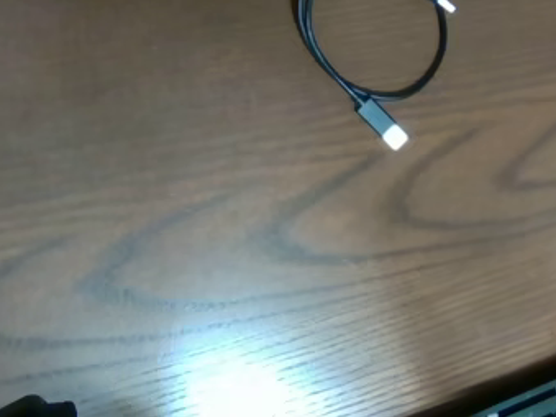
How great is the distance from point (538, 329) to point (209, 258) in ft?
0.899

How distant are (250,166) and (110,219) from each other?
9.5 cm

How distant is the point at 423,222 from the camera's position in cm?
39.1

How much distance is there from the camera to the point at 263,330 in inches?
14.45

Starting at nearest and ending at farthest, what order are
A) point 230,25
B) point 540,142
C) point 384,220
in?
point 230,25 < point 384,220 < point 540,142

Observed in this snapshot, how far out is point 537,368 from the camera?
1.372 feet

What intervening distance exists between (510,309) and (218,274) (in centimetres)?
23.4

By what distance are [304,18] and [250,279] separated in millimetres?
178

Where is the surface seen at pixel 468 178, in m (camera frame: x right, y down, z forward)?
(0.145, -0.023, 0.398)

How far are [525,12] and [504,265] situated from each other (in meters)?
0.196

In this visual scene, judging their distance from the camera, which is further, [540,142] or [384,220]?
[540,142]

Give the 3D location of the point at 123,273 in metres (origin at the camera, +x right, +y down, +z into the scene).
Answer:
(-0.098, 0.042, 0.346)

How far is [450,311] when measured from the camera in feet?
1.307

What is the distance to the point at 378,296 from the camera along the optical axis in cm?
38.5

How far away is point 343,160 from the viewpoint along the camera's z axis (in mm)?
375

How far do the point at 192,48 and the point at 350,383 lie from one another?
10.06 inches

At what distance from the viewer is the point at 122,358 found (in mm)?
348

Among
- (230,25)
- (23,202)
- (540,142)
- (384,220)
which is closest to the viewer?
(23,202)

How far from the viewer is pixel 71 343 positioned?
341 millimetres

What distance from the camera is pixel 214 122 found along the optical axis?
355 millimetres

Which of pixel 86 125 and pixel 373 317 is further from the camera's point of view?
pixel 373 317

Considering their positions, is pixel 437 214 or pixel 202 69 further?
pixel 437 214

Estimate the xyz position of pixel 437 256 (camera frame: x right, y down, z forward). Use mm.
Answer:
(120, 37, 394)
